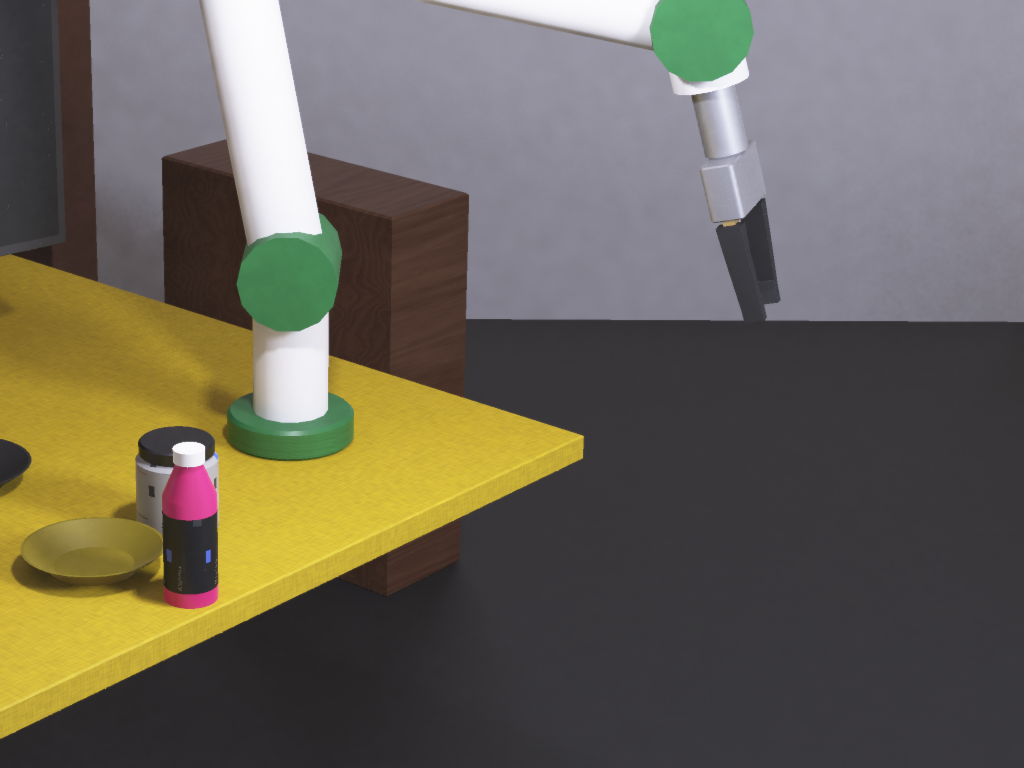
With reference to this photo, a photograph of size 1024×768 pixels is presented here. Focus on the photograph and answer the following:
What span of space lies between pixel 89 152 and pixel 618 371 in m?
1.51

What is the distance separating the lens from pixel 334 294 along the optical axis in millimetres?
2645

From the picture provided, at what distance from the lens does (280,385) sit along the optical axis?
8.854 ft

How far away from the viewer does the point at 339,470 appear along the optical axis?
2.68 metres

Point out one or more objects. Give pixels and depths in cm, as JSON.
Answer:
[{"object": "plate", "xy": [93, 549], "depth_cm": 246.7}]

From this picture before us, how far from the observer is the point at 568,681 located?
392.0cm

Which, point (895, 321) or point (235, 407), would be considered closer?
point (235, 407)

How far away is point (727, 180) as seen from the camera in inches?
103.60

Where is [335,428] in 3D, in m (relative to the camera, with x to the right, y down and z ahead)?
(-0.192, 0.048, 2.711)

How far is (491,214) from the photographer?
5417 mm

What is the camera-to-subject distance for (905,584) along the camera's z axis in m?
4.29

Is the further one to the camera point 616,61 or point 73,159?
point 616,61

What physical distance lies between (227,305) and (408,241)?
409 millimetres

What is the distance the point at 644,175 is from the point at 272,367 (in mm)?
2804

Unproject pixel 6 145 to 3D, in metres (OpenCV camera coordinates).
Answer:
(-0.572, -0.270, 2.818)

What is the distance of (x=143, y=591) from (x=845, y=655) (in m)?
1.88

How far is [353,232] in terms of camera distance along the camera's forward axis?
400.0cm

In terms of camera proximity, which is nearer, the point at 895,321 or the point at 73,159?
the point at 73,159
